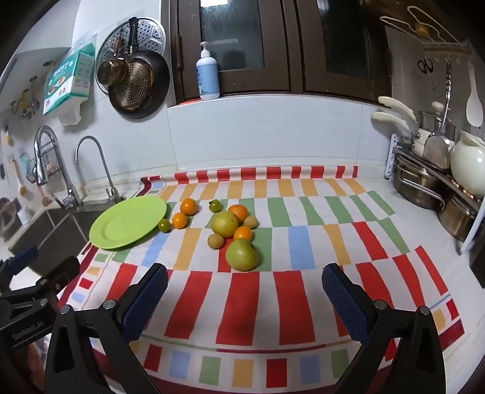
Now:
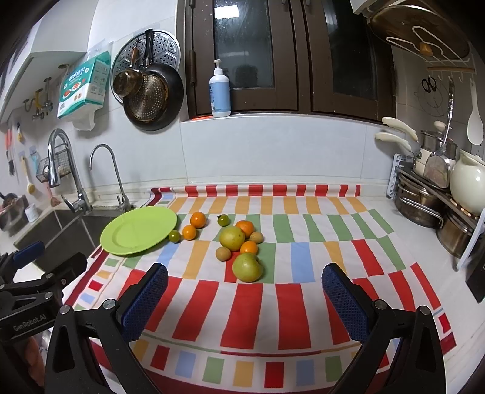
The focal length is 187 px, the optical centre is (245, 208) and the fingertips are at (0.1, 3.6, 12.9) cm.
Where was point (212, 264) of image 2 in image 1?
[204, 253]
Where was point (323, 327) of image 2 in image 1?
[327, 318]
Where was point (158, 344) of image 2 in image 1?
[150, 343]
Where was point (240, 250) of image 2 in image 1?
[234, 237]
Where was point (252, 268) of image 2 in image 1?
[246, 255]
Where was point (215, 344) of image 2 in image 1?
[211, 341]
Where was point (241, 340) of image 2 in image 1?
[239, 336]
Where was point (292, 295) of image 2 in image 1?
[292, 284]
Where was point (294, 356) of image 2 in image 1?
[297, 351]
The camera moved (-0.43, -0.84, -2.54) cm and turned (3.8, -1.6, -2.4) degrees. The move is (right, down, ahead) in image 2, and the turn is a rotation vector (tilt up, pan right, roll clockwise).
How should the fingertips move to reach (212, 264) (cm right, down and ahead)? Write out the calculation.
Match in image 1: (204, 253)
Lens distortion: small
With the camera's turn undone = (204, 253) rotated by (-3.8, 1.6, 2.4) degrees = (207, 264)
Disparity in x = 207 − 212 = -5 px, too small to triangulate
Estimated depth ≈ 33.6 cm
Right of the camera ≈ -6.1 cm
Down from the camera ≈ 10.5 cm
Offset = (right, down, depth) − fingertips = (-6.1, 10.5, 33.6) − (0.1, 3.6, 12.9) = (-6.2, 6.9, 20.7) cm
Would the fingertips close on that exact spot? no
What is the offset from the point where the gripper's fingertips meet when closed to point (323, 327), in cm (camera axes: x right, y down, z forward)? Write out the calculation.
Match in image 1: (327, 318)
Lens distortion: too large to triangulate
Estimated depth ≈ 20.6 cm
Right of the camera ≈ 10.9 cm
Down from the camera ≈ 16.7 cm
Offset = (right, down, depth) − fingertips = (10.9, 16.7, 20.6) − (0.1, 3.6, 12.9) = (10.8, 13.1, 7.7) cm
Would the fingertips close on that exact spot? no
